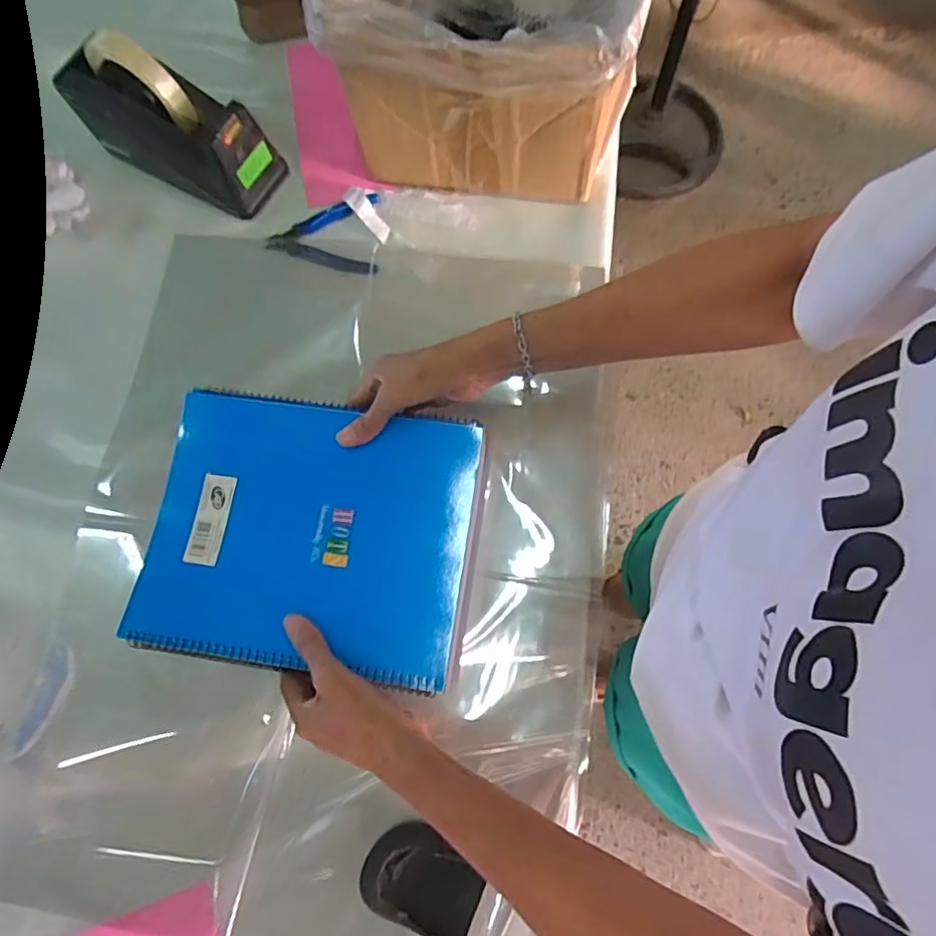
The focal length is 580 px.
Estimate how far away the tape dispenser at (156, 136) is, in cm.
55.9
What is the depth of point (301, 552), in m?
0.439
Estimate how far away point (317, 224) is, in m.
0.575
